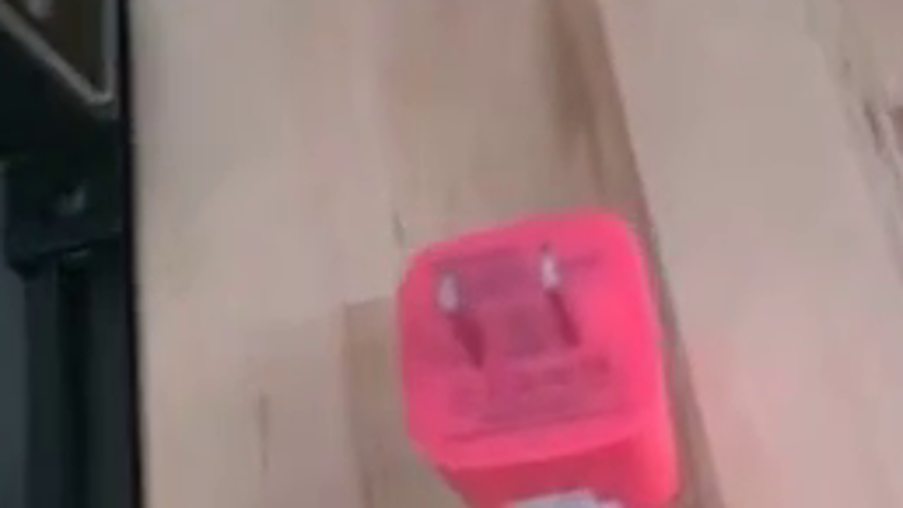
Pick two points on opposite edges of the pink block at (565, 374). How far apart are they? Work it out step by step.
Actual size ~ 3.4 cm
Edges: (405, 394), (665, 363)
Size in the image = sqrt((665 - 405)**2 + (394 - 363)**2) = 262 px
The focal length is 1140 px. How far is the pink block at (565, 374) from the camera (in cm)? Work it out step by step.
Distance = focal length * actual size / size in the image = 1140 * 3.4 / 262 = 14.8 cm
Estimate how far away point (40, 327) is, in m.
0.212
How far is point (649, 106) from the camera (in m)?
0.204
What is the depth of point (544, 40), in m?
0.214
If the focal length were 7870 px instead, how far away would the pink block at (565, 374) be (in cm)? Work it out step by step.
Distance = focal length * actual size / size in the image = 7870 * 3.4 / 262 = 102.1 cm
